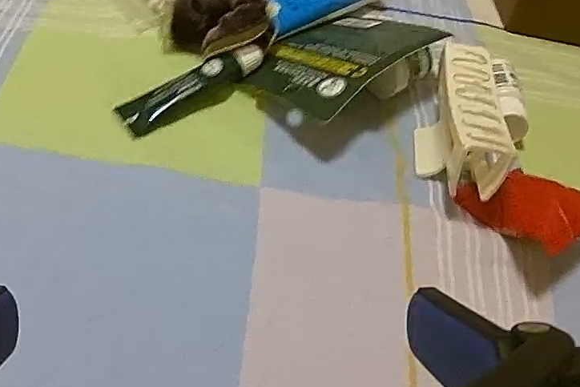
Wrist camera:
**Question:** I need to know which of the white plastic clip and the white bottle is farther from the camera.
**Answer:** The white bottle.

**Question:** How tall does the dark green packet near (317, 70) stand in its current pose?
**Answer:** Approx. 34mm.

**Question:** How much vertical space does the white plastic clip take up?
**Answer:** Approx. 49mm.

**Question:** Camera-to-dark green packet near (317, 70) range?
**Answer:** Approx. 304mm.

